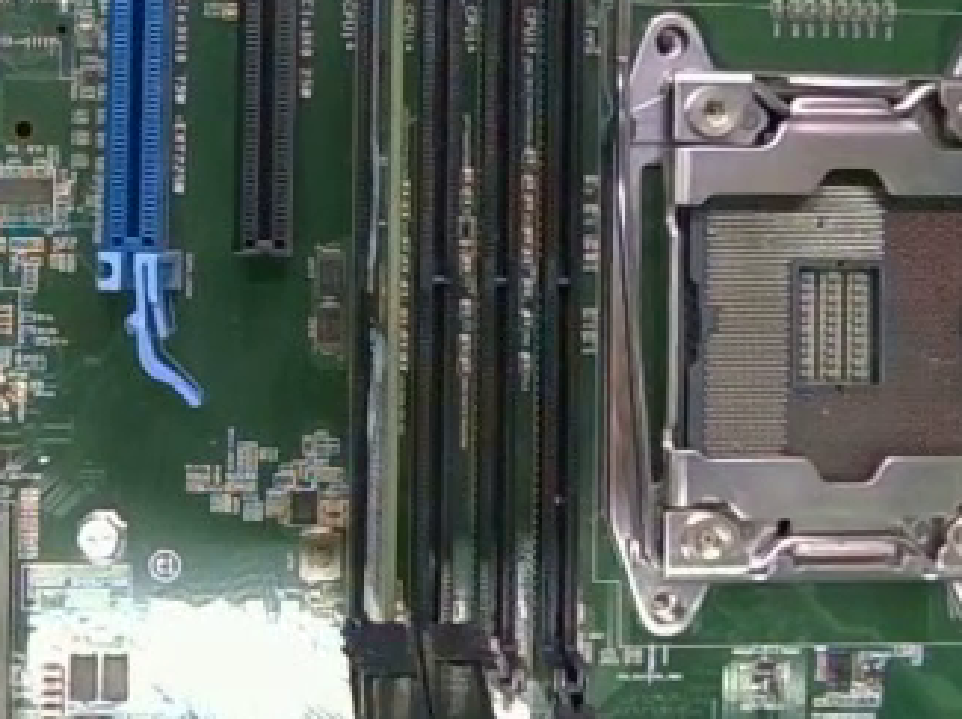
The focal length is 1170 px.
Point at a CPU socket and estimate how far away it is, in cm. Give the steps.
Position in the image: (848, 400)
Endpoints: (848, 78), (848, 578)
Size in the image = 578 - 78 = 500 px
Real size ≈ 8.3 cm
Distance = focal length * real size / size in the image = 1170 * 8.3 / 500 = 19.4 cm
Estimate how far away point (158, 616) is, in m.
0.189
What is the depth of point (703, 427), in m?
0.192
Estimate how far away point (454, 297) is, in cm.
19.2
